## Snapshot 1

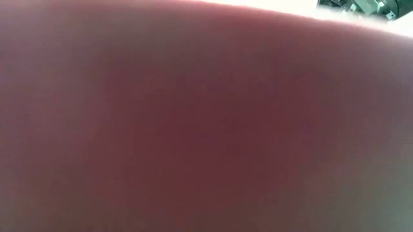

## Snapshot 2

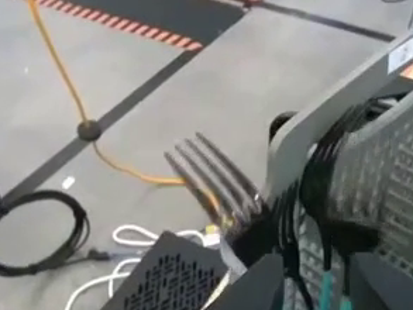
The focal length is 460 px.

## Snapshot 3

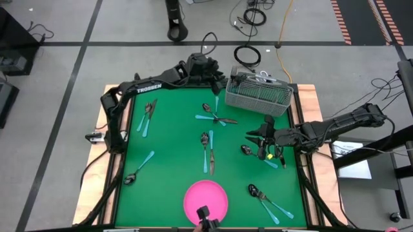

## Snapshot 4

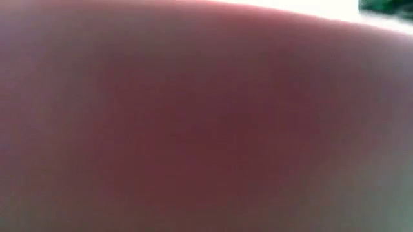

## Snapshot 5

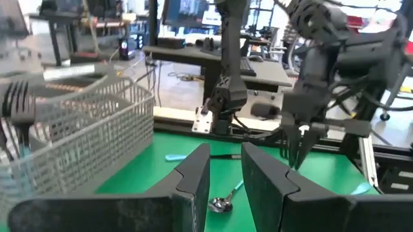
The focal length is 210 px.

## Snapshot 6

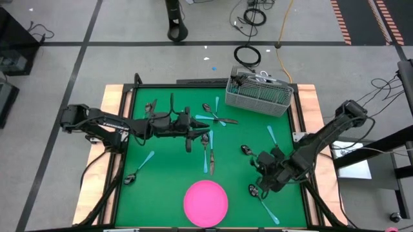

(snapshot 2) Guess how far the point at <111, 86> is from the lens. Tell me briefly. Maybe 2.12 m.
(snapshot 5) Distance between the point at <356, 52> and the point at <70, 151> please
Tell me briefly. My estimate is 0.45 m.
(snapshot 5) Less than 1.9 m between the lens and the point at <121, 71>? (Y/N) N
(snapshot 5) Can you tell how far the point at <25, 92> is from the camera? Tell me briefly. It's roughly 0.31 m from the lens.
